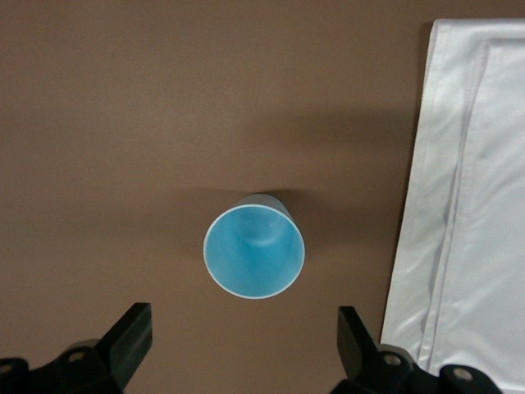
- left or right for the cloth located at <456, 307>
- Right.
- The distance from the gripper fingertips to the light blue tapered cup located at <254, 245> is what (inches)?
- About 6.2 in.
- Would the cloth located at <456, 307> remain out ahead of the end effector after it moves 4 in forward? Return a boolean.
- True
